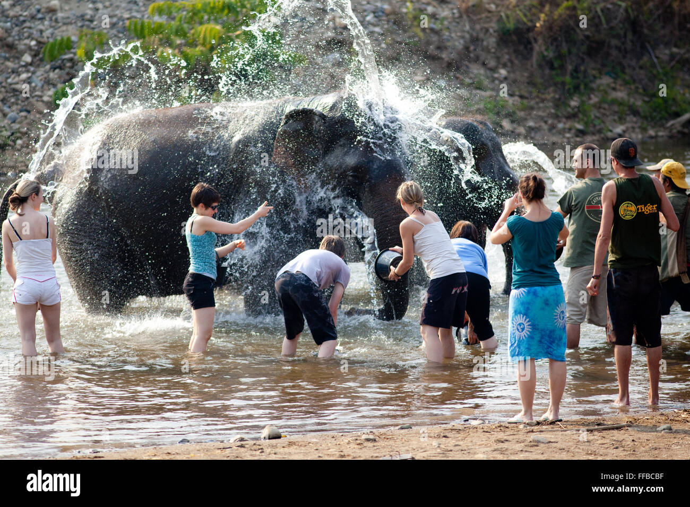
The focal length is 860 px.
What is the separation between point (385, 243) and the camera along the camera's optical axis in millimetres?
8094

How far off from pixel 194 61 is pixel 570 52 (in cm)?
1308

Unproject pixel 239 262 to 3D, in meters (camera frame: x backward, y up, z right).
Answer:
(-8.70, -0.09, -1.07)

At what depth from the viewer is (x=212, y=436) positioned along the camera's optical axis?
16.5 feet

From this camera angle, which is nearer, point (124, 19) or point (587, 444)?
point (587, 444)

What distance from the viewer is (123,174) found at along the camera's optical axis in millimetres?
9070

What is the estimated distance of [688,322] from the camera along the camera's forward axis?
8414 millimetres

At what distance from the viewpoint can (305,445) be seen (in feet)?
15.0

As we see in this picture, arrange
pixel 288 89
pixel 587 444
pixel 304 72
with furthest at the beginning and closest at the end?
pixel 304 72 > pixel 288 89 > pixel 587 444

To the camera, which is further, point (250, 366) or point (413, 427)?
point (250, 366)

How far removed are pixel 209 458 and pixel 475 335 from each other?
3.86 m

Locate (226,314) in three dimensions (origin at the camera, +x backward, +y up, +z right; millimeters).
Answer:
(-9102, -643, -1256)

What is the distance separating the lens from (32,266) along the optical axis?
22.9 ft

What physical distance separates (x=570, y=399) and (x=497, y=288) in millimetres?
4706

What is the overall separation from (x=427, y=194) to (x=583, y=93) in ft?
59.6

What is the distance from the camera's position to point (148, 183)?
9008 millimetres

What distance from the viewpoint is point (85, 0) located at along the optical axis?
24547mm

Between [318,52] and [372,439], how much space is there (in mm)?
20209

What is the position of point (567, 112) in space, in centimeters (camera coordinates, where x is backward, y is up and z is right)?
(-2528, 416, 655)

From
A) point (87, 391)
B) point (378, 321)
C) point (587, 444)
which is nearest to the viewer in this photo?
point (587, 444)

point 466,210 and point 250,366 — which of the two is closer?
point 250,366

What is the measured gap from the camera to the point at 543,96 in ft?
84.0

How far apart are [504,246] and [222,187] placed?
3.34 metres
